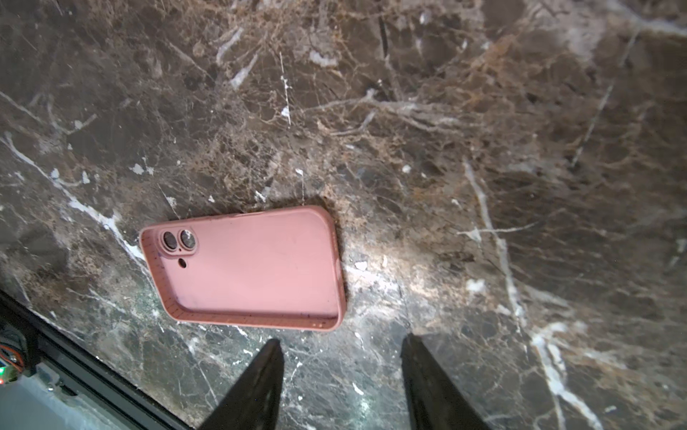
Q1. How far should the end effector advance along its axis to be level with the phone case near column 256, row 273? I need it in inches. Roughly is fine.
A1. About 3 inches

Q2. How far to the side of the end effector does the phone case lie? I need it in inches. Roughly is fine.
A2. 2 inches to the left

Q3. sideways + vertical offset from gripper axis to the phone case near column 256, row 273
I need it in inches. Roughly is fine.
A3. 2 inches to the left and 1 inch down

